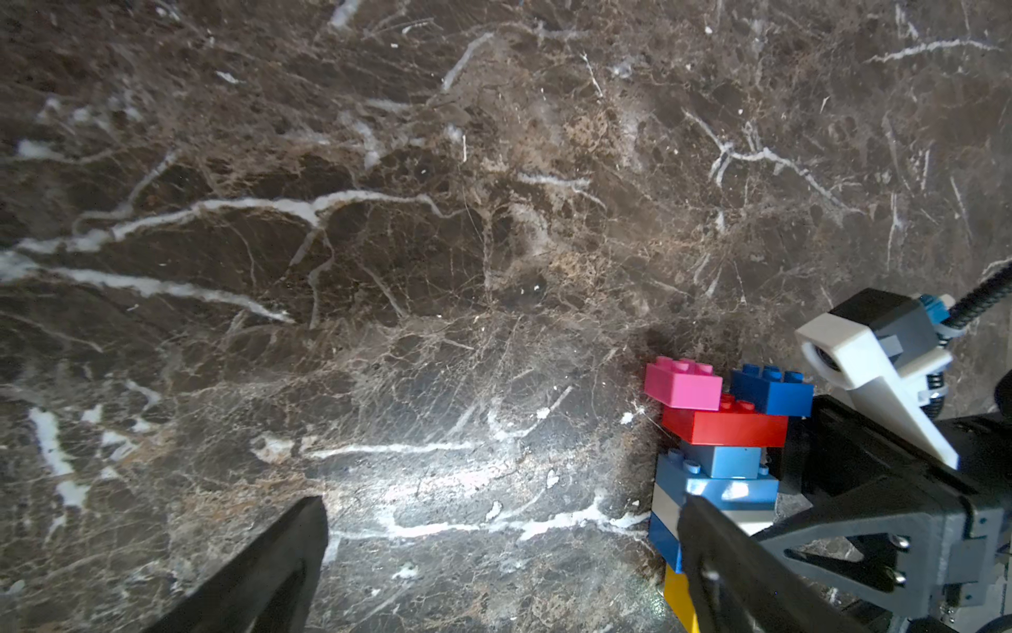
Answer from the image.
How wide does the hand have to open to take the pink square brick? I need it in inches. Round it.
~1 inch
Can you tell how far the pink square brick is from the camera? I need it in inches. Round it.
~8 inches
